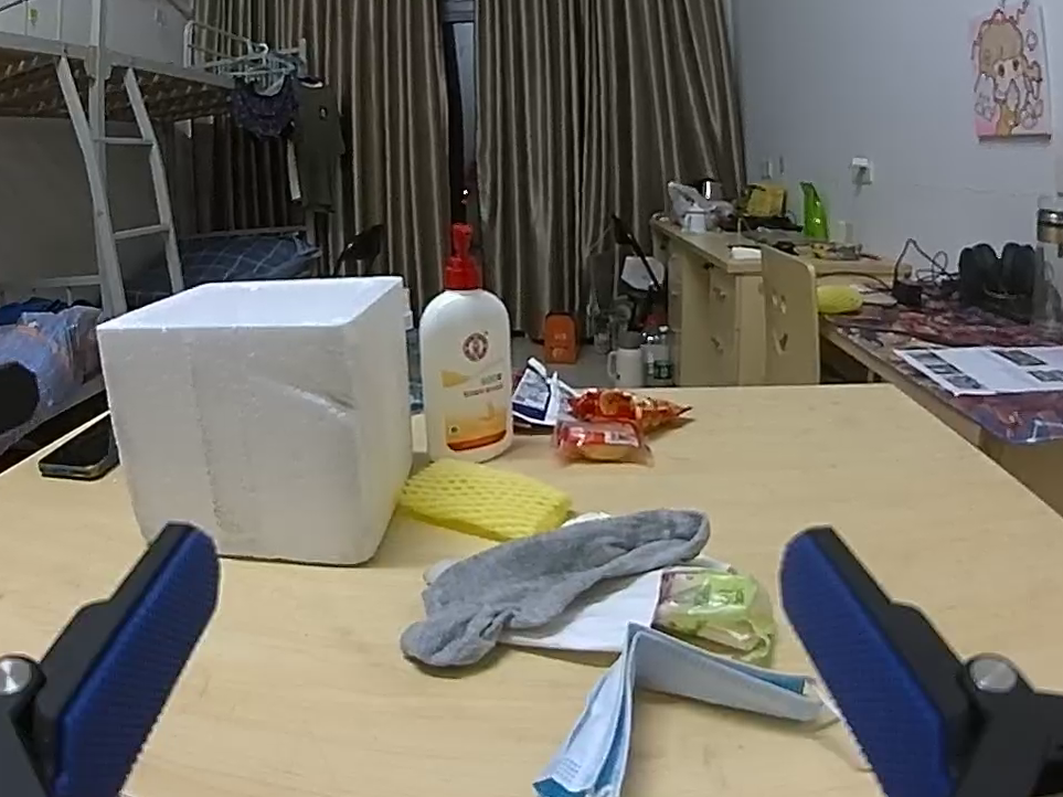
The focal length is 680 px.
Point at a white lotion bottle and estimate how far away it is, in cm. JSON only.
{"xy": [463, 332], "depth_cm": 53.1}
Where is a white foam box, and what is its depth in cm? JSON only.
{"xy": [261, 402], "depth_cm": 38.0}
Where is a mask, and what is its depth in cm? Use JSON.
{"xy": [585, 776], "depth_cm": 21.6}
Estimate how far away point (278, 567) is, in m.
0.402
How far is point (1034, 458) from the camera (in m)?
0.515
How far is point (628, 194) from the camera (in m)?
3.694
